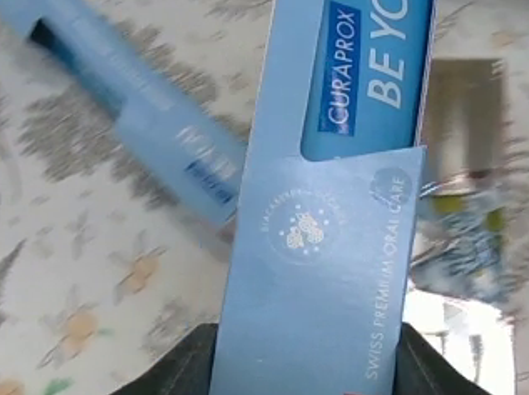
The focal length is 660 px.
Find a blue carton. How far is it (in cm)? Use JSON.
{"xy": [311, 322], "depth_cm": 12.9}
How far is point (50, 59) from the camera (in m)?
0.321
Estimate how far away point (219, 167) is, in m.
0.253
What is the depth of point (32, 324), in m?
0.281
